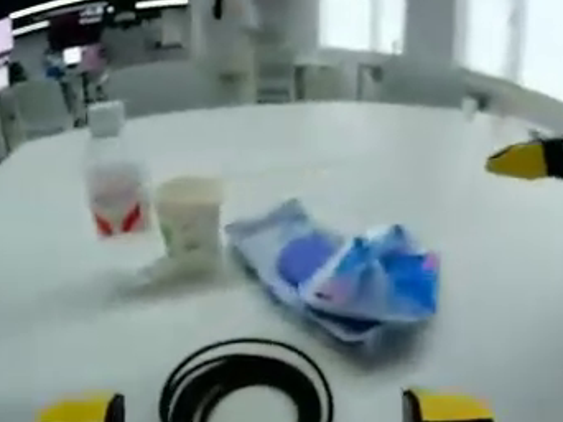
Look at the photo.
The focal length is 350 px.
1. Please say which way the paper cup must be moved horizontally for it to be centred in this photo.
right
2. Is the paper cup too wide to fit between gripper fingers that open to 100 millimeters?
no
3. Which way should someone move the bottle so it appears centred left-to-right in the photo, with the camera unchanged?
right
